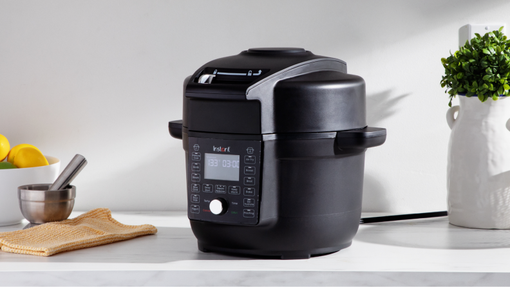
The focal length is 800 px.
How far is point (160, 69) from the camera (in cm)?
170.9
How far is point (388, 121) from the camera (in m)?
1.710
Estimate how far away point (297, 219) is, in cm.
131.1
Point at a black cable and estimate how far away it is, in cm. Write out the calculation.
Pixel: (403, 217)
Edges: (359, 221), (447, 213)
Span in pixels = √((447 − 359)² + (221 − 213)²) = 88 px
True span ≈ 18.1 cm
Distance = focal length × true span ÷ span in pixels = 800 × 18.1 ÷ 88 = 164.5 cm
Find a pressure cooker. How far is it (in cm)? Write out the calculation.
Pixel: (275, 152)
Edges: (273, 47), (277, 256)
Span in pixels = √((277 − 273)² + (256 − 47)²) = 209 px
True span ≈ 33.9 cm
Distance = focal length × true span ÷ span in pixels = 800 × 33.9 ÷ 209 = 129.8 cm
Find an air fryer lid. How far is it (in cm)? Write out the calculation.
Pixel: (274, 94)
Edges: (184, 95), (364, 92)
Span in pixels = √((364 − 184)² + (95 − 92)²) = 180 px
True span ≈ 29.1 cm
Distance = focal length × true span ÷ span in pixels = 800 × 29.1 ÷ 180 = 129.3 cm
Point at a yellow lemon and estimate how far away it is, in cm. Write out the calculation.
Pixel: (29, 158)
Edges: (14, 157), (47, 160)
Span in pixels = √((47 − 14)² + (160 − 157)²) = 33 px
True span ≈ 6.5 cm
Distance = focal length × true span ÷ span in pixels = 800 × 6.5 ÷ 33 = 157.6 cm
